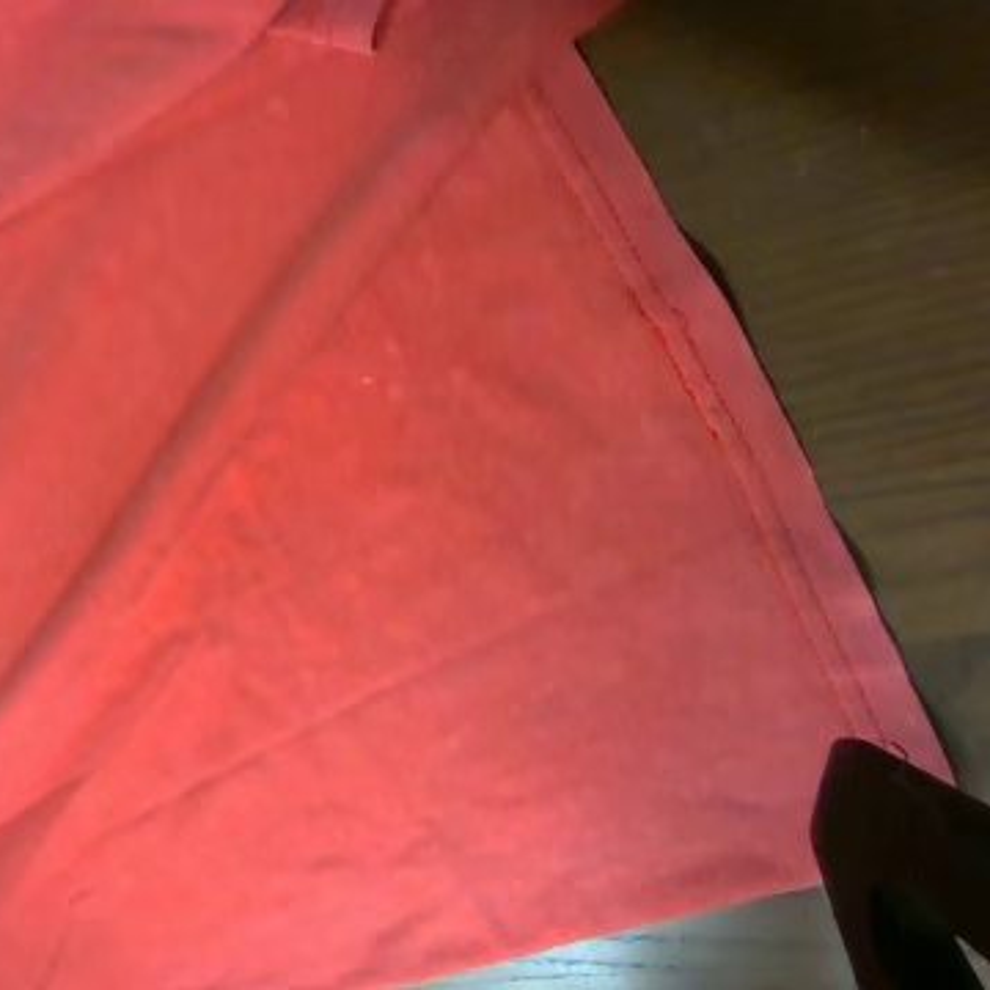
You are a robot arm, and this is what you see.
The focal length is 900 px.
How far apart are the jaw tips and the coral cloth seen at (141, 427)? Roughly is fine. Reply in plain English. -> From the end effector fingertips to the coral cloth it is 21 cm.
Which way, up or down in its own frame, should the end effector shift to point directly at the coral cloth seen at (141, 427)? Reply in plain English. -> To aim directly at the coral cloth seen at (141, 427), the end effector must shift, in its own frame, down.
